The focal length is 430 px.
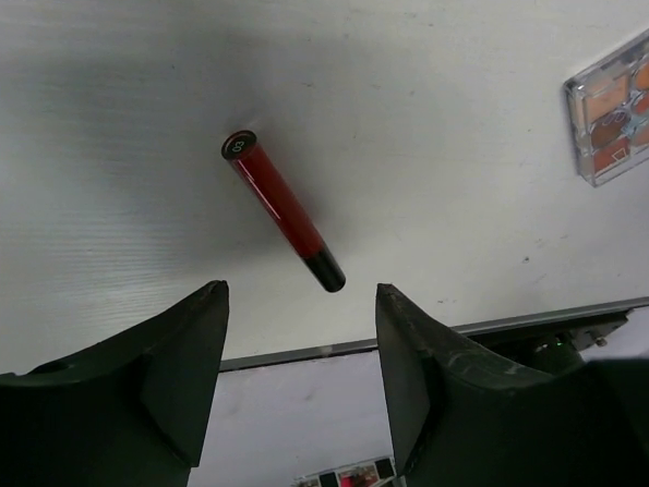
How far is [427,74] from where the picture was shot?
14.5 cm

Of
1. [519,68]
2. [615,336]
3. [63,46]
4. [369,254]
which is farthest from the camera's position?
[615,336]

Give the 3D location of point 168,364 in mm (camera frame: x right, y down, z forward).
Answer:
(-34, 26, 91)

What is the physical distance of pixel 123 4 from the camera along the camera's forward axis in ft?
0.340

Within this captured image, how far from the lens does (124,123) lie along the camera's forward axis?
12.8 cm

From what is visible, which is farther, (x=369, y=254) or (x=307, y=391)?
(x=307, y=391)

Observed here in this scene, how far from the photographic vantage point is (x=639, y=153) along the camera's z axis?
0.687ft

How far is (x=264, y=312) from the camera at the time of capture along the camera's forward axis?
0.240 m

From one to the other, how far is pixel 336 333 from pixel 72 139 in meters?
0.205

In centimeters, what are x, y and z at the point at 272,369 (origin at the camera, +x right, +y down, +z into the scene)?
(-3.6, 8.7, 29.5)

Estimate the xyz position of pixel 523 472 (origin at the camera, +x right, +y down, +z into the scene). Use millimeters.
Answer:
(23, 27, 50)

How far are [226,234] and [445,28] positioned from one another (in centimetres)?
11.2

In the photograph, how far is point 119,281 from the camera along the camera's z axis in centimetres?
18.5

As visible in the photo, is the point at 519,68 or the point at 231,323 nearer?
the point at 519,68

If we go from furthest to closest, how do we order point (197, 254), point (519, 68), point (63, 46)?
point (197, 254), point (519, 68), point (63, 46)

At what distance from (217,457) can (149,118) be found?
1.335 feet

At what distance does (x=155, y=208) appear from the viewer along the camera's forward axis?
0.158 metres

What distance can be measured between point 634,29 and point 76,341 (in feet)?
0.900

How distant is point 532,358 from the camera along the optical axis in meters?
0.401

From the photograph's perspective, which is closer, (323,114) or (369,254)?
(323,114)

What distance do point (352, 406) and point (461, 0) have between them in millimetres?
377

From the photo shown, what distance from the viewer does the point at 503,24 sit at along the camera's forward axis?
0.138 m

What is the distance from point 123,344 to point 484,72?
14.3 centimetres
